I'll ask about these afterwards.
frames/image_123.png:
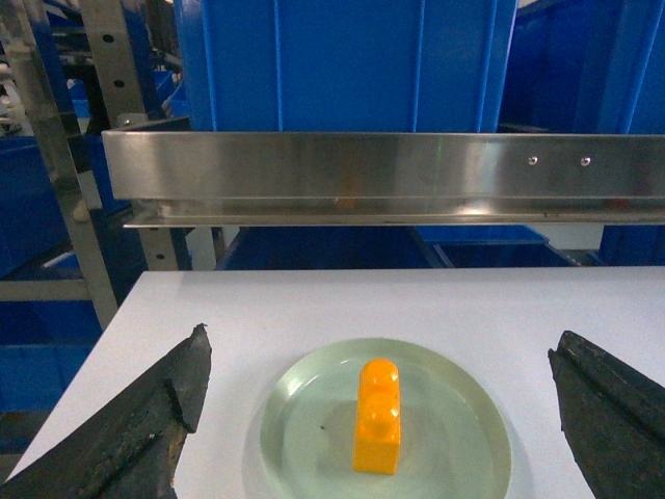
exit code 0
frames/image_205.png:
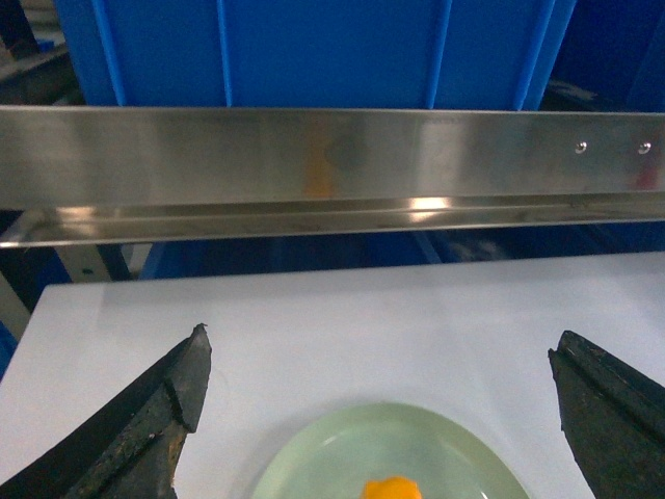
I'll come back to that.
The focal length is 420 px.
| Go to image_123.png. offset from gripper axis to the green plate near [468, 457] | 8.6 centimetres right, then 21.0 centimetres down |
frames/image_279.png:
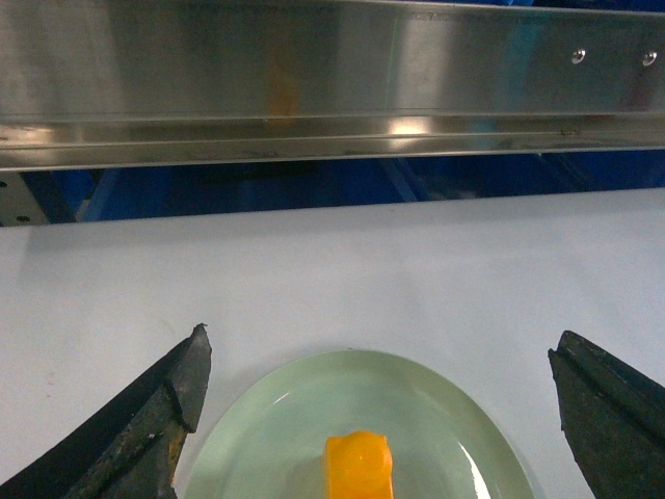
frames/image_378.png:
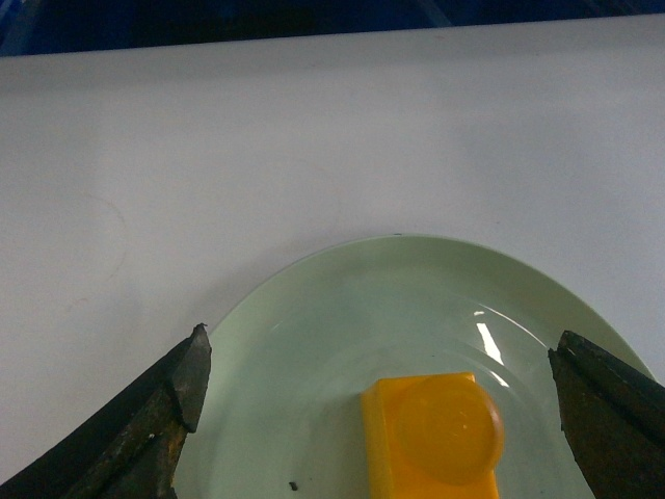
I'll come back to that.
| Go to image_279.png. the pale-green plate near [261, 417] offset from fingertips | 5.4 centimetres left, then 13.4 centimetres down, then 8.9 centimetres forward |
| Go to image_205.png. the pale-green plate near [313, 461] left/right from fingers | 2.6 centimetres left |
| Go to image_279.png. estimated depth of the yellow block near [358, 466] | 18.8 centimetres |
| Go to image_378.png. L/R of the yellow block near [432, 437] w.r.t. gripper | right |
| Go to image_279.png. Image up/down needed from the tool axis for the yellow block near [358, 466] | down |
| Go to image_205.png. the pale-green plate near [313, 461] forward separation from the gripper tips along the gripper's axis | 9.6 centimetres |
